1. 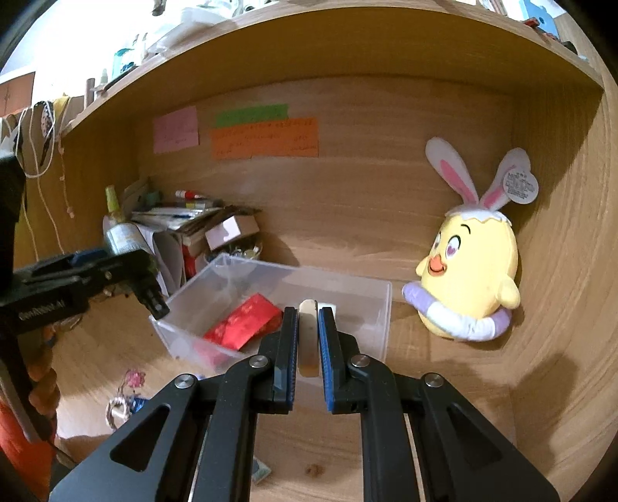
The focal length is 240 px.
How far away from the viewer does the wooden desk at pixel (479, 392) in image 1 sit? around 0.198 m
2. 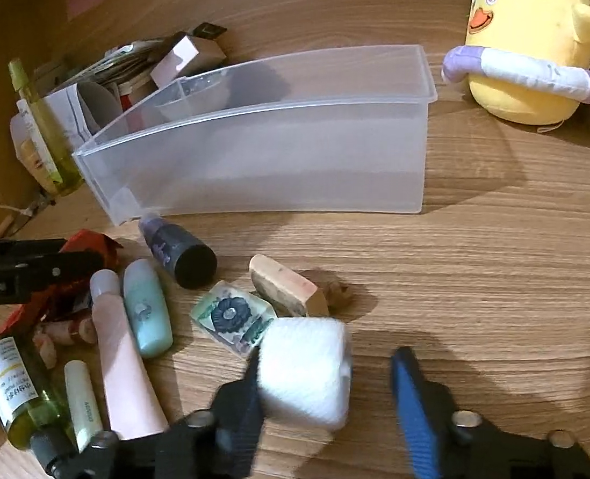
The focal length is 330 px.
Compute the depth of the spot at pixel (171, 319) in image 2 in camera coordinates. around 0.171 m
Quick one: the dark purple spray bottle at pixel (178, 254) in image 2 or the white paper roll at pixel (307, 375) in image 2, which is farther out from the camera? the dark purple spray bottle
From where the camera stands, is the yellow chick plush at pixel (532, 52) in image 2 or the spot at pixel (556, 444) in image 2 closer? the spot at pixel (556, 444) in image 2
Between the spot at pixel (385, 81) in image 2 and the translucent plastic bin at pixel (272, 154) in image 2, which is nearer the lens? the translucent plastic bin at pixel (272, 154) in image 2
